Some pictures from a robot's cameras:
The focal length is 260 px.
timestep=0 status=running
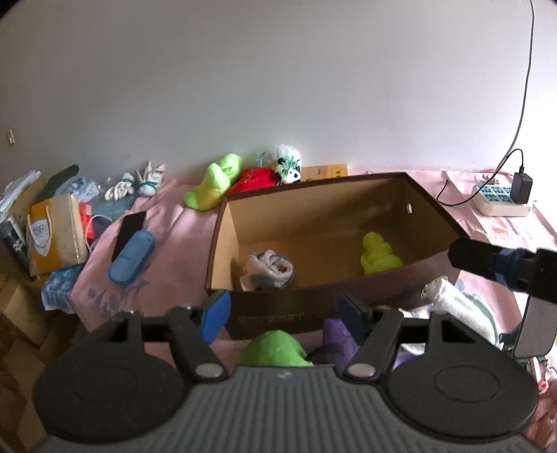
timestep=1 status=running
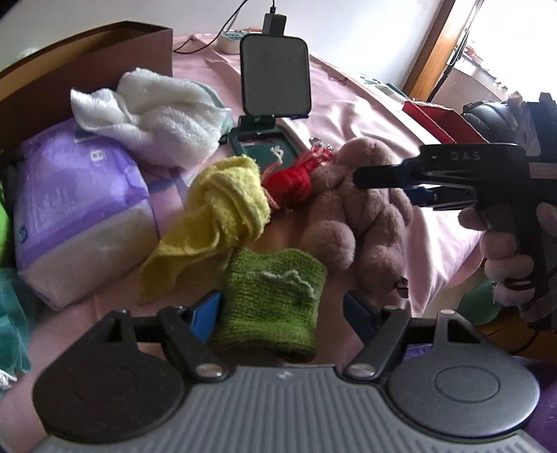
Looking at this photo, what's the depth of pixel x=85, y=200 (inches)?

4.5

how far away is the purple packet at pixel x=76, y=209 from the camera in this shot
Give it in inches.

4.3

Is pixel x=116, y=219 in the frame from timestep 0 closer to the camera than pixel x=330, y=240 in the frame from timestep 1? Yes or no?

no

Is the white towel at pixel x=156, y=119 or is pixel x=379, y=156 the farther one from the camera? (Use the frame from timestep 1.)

pixel x=379, y=156

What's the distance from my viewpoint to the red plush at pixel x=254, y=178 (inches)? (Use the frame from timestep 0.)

23.6

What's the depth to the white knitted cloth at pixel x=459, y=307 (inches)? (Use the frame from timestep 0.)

8.7

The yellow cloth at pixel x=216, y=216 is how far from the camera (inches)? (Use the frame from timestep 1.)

5.9

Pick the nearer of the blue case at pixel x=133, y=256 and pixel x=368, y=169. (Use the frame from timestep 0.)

blue case at pixel x=133, y=256

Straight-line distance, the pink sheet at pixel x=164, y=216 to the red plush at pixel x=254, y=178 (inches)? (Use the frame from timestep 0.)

9.9

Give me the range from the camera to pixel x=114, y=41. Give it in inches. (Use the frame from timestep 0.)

19.1

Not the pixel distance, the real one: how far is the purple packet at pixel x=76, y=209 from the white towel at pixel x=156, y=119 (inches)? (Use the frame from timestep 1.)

4.0

